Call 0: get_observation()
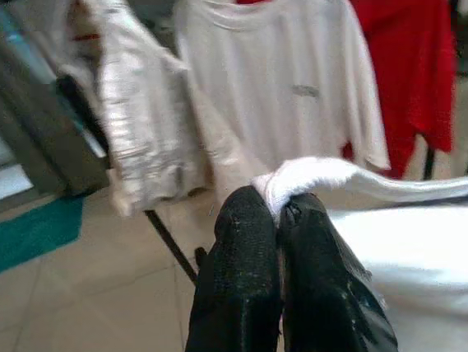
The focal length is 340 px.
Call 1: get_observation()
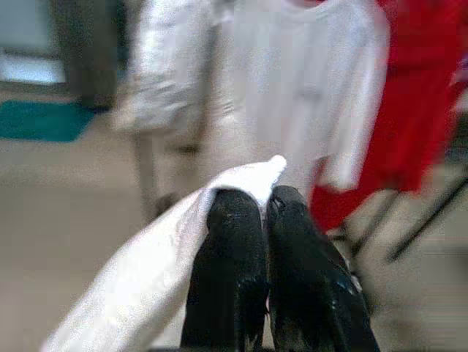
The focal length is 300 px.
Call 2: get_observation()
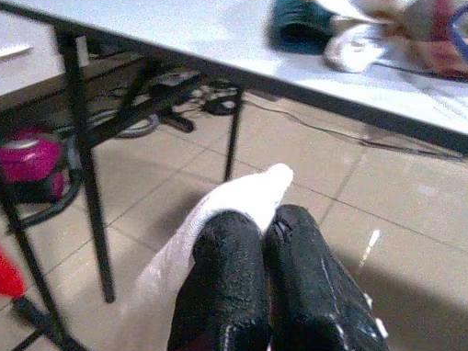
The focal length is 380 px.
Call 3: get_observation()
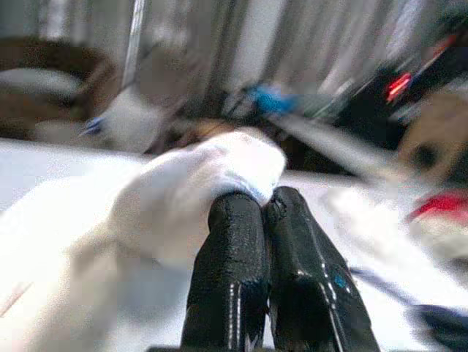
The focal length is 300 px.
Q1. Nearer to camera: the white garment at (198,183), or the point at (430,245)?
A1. Between the white garment at (198,183) and the point at (430,245), the lens is nearest to the white garment at (198,183).

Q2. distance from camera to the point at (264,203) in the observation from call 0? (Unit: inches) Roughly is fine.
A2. The depth at the point at (264,203) in the observation from call 0 is 3 inches.

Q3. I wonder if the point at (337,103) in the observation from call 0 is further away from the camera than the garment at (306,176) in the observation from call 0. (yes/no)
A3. yes

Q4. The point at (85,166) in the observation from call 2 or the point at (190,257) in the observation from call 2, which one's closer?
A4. Of the point at (190,257) in the observation from call 2 and the point at (85,166) in the observation from call 2, the one in front from the camera's view is the point at (190,257) in the observation from call 2.

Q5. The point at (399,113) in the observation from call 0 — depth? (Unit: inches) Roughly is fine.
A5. The distance between the lens and the point at (399,113) in the observation from call 0 is 22 inches.

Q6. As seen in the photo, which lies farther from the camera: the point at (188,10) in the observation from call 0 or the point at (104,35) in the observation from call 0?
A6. Between the point at (188,10) in the observation from call 0 and the point at (104,35) in the observation from call 0, the greater distance from the camera belongs to the point at (188,10) in the observation from call 0.

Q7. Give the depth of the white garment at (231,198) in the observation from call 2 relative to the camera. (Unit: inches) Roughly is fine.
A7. The white garment at (231,198) in the observation from call 2 has a depth from the camera of 4 inches.

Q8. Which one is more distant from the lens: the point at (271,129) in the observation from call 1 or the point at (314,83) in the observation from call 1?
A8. Depth comparison of the point at (271,129) in the observation from call 1 and the point at (314,83) in the observation from call 1: the farther is the point at (271,129) in the observation from call 1.

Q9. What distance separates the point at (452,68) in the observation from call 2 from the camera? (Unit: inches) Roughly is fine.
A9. As far as I can tell, the point at (452,68) in the observation from call 2 is 15 inches from the camera.

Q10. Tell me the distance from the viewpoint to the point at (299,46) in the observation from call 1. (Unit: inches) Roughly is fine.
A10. The camera is separated from the point at (299,46) in the observation from call 1 by 22 inches.

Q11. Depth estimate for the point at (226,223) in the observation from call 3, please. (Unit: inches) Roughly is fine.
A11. The depth at the point at (226,223) in the observation from call 3 is 3 inches.

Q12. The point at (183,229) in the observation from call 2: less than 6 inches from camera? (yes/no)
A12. yes

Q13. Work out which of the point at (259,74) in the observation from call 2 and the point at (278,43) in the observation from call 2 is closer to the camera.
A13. For the point at (259,74) in the observation from call 2 versus the point at (278,43) in the observation from call 2, closer to the camera is the point at (259,74) in the observation from call 2.

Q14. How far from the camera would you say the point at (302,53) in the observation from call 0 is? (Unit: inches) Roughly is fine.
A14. The range from the camera to the point at (302,53) in the observation from call 0 is 20 inches.

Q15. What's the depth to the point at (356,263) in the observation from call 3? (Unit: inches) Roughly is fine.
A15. The estimated depth of the point at (356,263) in the observation from call 3 from the camera is 20 inches.

